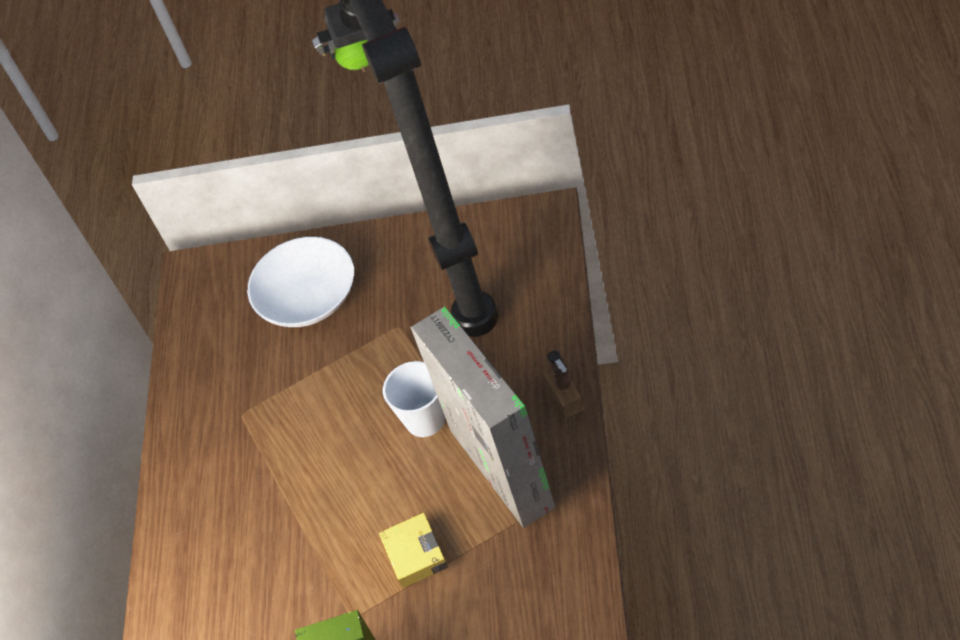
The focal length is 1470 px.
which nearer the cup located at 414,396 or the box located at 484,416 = box
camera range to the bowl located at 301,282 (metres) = 2.4
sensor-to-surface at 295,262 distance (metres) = 2.5
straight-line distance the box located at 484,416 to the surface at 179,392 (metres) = 0.7
